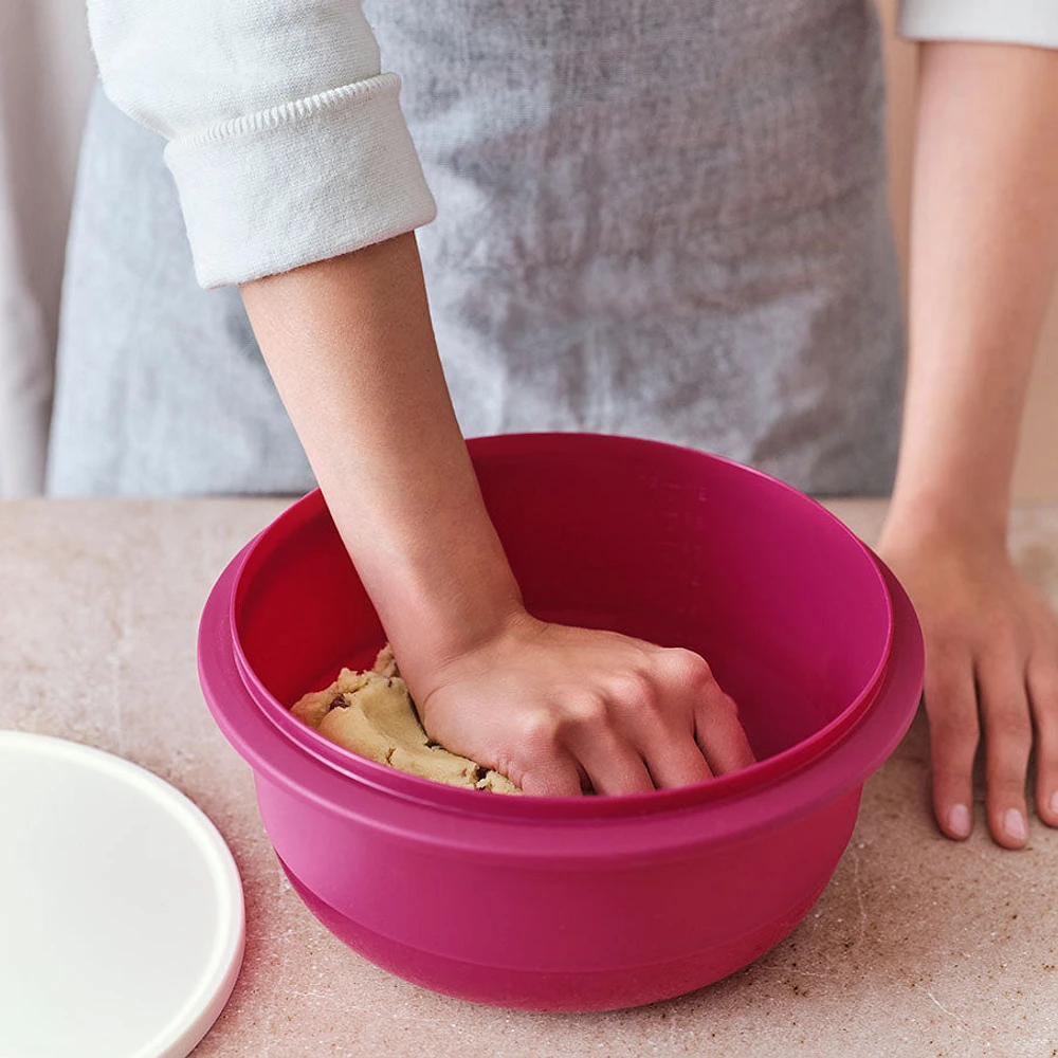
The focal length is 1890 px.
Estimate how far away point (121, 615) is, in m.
0.928
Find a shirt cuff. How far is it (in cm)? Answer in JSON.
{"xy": [298, 183], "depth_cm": 69.0}
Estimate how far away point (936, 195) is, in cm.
97.0
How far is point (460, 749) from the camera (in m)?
0.740
